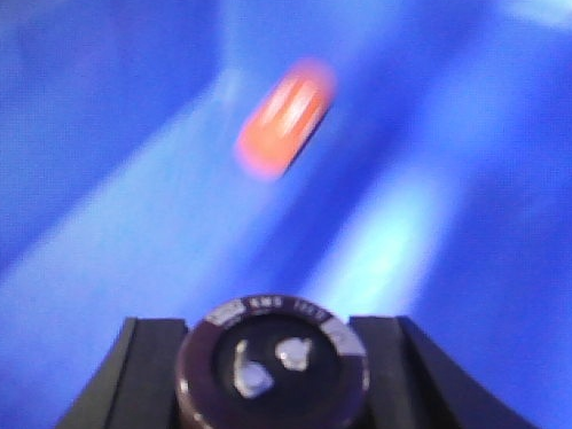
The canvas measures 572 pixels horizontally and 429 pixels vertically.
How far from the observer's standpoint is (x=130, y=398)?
0.086 metres

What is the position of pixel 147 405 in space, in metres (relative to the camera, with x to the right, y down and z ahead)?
(-0.021, 0.028, 0.085)

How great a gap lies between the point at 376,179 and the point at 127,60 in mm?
206

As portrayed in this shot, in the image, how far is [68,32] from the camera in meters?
0.302

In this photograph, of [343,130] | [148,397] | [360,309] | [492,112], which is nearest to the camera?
[148,397]

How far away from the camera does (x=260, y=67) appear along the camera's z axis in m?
0.457

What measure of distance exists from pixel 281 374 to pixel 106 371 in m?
0.029

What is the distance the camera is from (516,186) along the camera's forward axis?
417 millimetres

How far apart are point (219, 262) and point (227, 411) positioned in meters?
0.289

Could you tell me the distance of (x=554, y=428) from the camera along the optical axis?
0.891 ft

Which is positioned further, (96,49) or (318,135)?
(318,135)

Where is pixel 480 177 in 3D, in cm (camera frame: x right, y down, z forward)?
(14.6, -2.8, 43.4)

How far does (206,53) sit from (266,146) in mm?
87

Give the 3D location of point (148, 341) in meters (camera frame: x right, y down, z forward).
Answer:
(-0.024, 0.022, 0.099)

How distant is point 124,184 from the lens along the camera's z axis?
393 millimetres

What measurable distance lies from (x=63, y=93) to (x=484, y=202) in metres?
0.295

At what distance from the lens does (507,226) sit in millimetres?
402

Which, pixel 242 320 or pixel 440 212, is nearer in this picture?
pixel 242 320

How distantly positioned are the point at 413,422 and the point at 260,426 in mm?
24

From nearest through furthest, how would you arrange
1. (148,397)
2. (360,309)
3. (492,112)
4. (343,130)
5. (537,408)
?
(148,397), (537,408), (360,309), (492,112), (343,130)

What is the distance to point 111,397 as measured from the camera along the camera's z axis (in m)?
0.085

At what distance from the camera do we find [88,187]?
375 millimetres

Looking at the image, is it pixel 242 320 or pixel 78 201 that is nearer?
pixel 242 320
